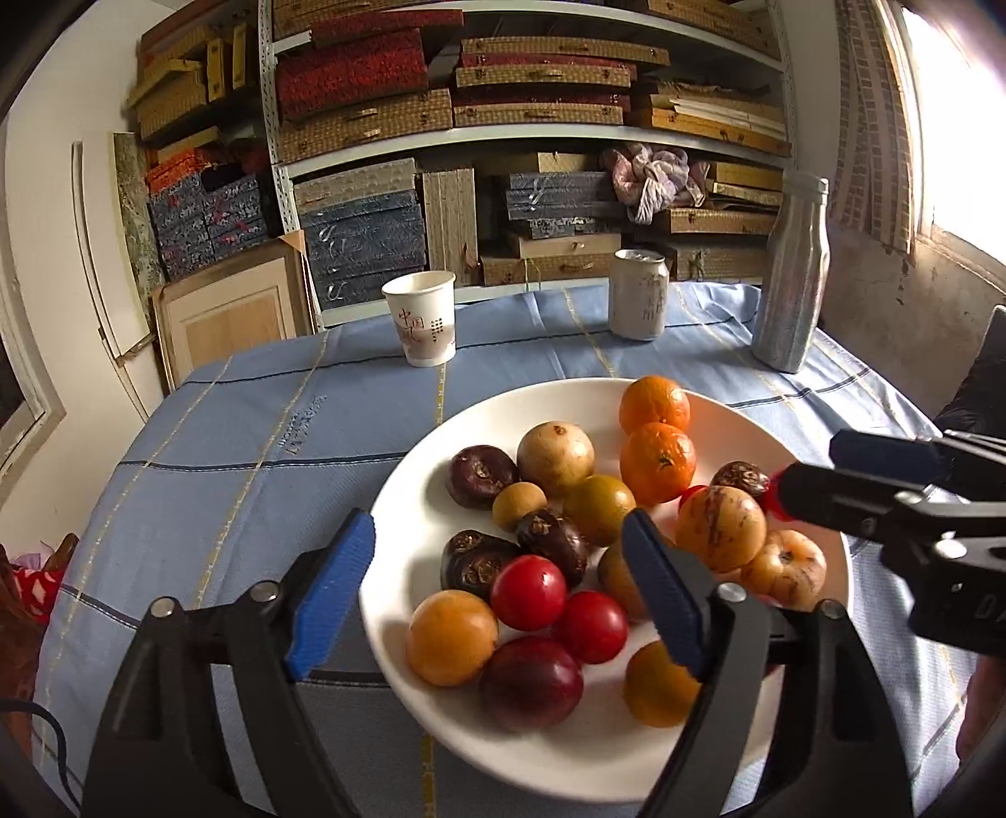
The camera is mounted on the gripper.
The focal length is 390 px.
Question: If a depth map placed the paper cup @ (420,299) at the distance where the red fruit @ (529,589) really is, would the mapped distance for the paper cup @ (420,299) be too low or too high?
Answer: too low

Question: Consider two claims. First: the red fruit @ (529,589) is farther from the lens than the paper cup @ (420,299). Second: the paper cup @ (420,299) is farther from the lens than the red fruit @ (529,589). Which one is correct, the first claim or the second claim?
Answer: the second claim

